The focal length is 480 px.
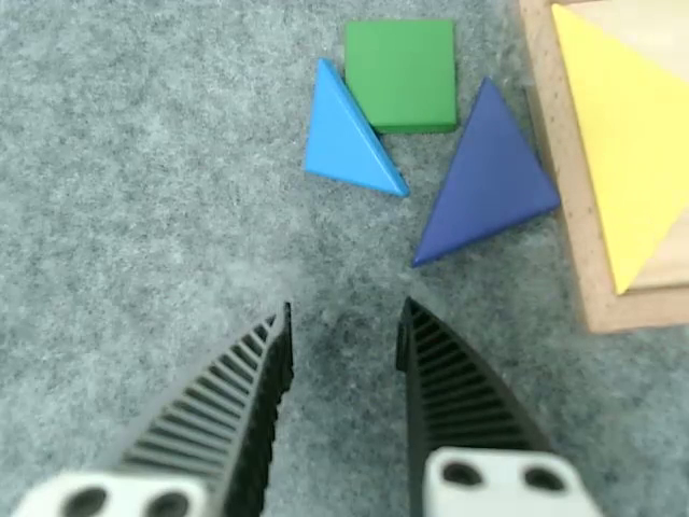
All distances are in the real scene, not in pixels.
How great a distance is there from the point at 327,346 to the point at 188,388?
5.6 cm

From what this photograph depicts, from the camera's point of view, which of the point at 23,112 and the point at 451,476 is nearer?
the point at 451,476

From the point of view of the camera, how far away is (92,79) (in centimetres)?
17.6

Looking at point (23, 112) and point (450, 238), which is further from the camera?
point (23, 112)

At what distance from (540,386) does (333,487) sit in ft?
0.220

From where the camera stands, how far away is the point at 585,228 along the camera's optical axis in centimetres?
14.5

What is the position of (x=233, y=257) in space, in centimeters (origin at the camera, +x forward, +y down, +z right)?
(15.7, -0.2, -3.6)

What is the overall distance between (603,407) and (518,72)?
0.109 m

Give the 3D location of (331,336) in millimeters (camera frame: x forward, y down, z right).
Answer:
(148, 22, -4)

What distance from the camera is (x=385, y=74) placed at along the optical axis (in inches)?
6.22

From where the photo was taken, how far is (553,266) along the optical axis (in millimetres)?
149

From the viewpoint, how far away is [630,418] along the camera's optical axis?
0.140 m

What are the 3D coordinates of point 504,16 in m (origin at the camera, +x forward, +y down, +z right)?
(0.168, -0.085, 0.055)

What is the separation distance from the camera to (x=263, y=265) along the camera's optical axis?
155mm

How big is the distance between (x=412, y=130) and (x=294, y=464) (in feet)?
0.360

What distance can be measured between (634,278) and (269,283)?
108 mm

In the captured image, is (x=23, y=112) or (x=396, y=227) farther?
(x=23, y=112)

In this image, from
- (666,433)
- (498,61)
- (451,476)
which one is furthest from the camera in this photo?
(498,61)

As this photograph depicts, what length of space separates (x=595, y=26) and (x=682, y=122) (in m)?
0.042

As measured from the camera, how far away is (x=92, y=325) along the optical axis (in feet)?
0.516

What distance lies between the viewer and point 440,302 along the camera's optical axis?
5.87 inches

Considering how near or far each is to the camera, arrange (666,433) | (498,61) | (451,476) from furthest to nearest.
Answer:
(498,61), (666,433), (451,476)

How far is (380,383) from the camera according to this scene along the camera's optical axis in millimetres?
144
